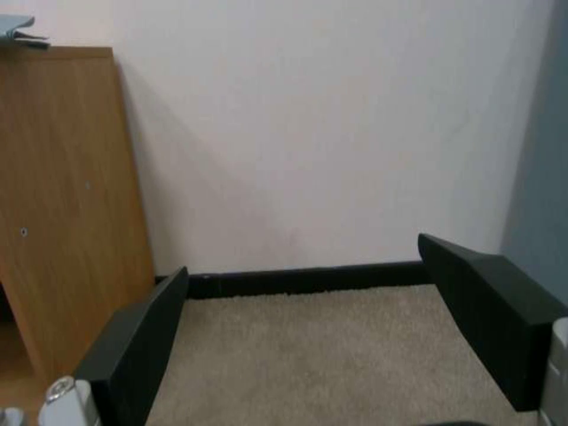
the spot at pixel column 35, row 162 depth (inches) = 14.1
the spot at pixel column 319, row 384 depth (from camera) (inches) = 20.9
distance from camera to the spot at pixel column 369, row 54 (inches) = 21.8
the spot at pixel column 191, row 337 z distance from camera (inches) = 24.3
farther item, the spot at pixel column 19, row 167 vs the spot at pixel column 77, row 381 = spot at pixel column 19, row 167
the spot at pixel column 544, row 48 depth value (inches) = 21.8
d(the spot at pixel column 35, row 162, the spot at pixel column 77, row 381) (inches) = 15.5
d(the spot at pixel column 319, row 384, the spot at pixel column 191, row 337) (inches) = 11.1
